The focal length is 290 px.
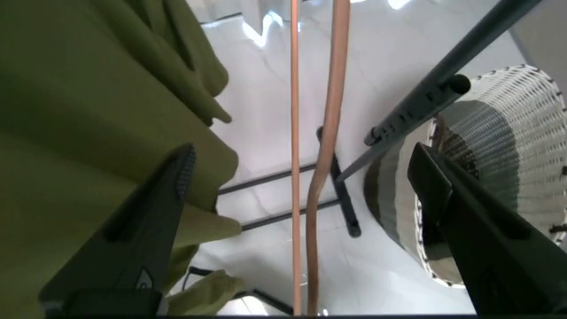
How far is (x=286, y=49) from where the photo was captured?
1126mm

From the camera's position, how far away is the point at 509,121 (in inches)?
29.38

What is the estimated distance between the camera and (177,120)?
0.352m

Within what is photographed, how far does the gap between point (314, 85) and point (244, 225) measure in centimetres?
58.4

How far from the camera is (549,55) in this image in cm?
105.6

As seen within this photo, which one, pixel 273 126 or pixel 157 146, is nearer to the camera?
pixel 157 146

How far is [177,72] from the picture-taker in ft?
1.197

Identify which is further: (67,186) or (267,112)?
(267,112)

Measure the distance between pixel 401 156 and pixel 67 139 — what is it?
0.657m

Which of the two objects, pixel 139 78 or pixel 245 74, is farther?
pixel 245 74

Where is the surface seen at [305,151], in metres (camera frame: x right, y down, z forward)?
(0.089, -0.033, 1.050)

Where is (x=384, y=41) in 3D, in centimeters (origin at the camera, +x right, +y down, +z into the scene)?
(41.5, -47.4, 112.9)

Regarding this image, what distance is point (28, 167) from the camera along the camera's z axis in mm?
171

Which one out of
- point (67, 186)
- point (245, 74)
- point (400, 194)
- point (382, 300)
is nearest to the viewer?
point (67, 186)

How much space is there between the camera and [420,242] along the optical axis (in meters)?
0.546

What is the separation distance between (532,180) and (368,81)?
0.615 meters

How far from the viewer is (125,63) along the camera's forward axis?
259mm

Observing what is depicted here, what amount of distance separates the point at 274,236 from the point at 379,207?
37.3cm

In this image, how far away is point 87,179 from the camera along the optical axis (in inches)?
8.22

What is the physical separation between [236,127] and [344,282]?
2.183ft

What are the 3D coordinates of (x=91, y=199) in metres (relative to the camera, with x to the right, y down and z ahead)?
(-0.140, 0.029, 0.210)

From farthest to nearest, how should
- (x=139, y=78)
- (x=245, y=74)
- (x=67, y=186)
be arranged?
(x=245, y=74) > (x=139, y=78) > (x=67, y=186)

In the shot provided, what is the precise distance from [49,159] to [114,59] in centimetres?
10.6
